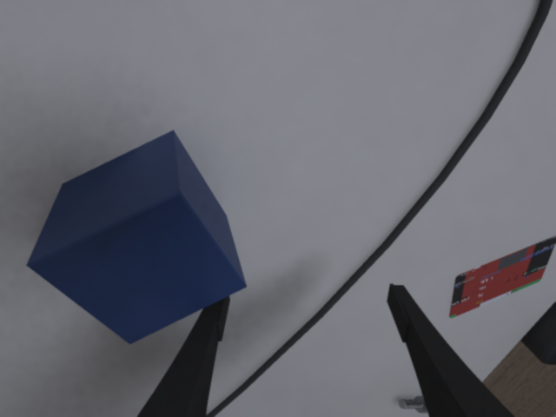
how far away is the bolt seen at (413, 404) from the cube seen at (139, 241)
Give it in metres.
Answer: 0.348 m
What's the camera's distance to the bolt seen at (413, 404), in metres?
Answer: 0.337 m
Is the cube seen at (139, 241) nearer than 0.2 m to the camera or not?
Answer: Yes
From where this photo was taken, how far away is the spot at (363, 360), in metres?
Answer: 0.277 m
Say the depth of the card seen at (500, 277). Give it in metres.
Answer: 0.263 m
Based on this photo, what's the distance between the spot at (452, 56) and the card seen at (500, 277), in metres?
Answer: 0.193 m
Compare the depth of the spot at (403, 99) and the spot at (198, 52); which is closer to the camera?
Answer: The spot at (198, 52)
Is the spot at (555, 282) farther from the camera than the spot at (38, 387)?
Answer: Yes
